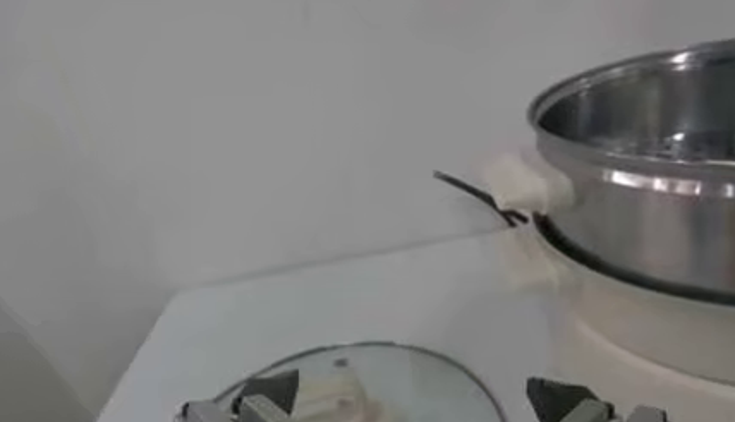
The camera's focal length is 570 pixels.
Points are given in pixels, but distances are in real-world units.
From the spot at (x=304, y=345) to the spot at (x=182, y=355) it is 5.4 in.
Between the spot at (x=117, y=134) and the spot at (x=304, y=345), the nearer to the camera turns out to be the spot at (x=304, y=345).
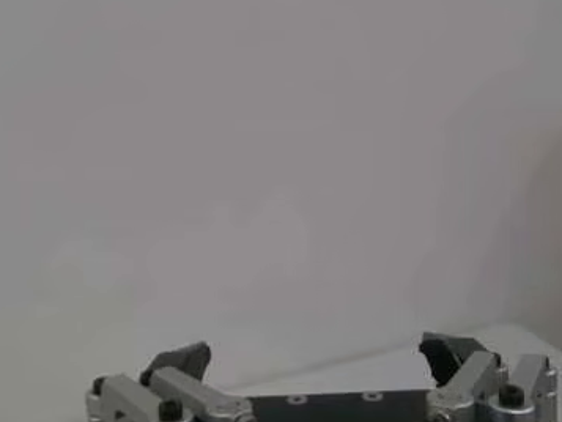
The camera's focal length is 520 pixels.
From the spot at (x=561, y=43) to the spot at (x=114, y=326) it is 22.1 in.
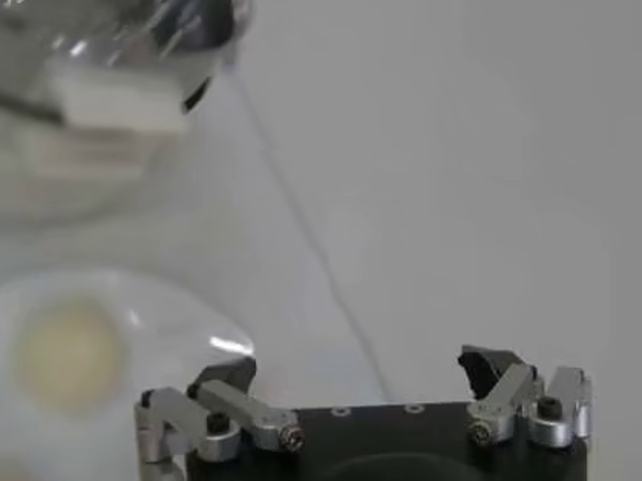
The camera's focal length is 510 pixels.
From the spot at (x=184, y=149) to the spot at (x=331, y=374) it is 13.0 in.
